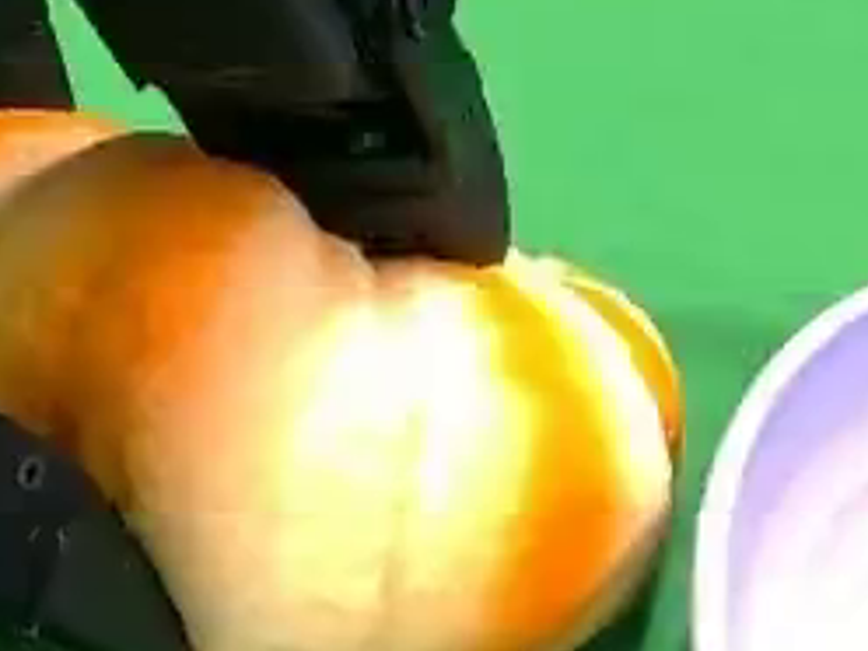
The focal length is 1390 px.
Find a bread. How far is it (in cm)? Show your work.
Pixel: (313, 425)
Edges: (172, 599), (300, 203)
Span in the image = sqrt((300 - 172)^2 + (599 - 203)^2) = 416 px
Real span ≈ 3.8 cm
Depth = focal length * real span / span in the image = 1390 * 3.8 / 416 = 12.7 cm
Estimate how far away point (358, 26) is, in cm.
11.9
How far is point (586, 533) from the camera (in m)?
0.136
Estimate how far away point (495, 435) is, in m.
0.131
